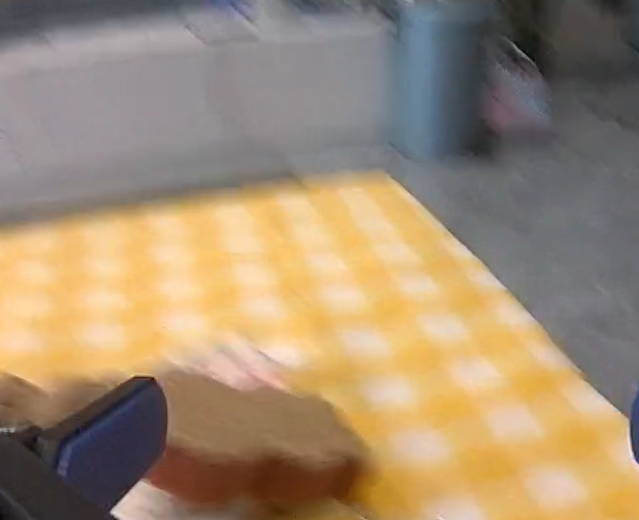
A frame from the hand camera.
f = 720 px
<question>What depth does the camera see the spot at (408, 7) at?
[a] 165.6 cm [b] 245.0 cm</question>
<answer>a</answer>
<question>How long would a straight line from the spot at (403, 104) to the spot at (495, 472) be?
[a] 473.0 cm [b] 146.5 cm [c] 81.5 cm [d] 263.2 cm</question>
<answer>b</answer>
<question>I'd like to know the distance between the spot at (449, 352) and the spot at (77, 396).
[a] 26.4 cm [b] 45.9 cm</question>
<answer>a</answer>
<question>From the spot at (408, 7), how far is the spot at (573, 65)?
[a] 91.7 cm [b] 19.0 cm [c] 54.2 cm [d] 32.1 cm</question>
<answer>a</answer>
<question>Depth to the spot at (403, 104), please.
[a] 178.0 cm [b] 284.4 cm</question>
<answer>a</answer>
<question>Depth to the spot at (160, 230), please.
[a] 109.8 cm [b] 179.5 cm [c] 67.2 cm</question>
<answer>c</answer>
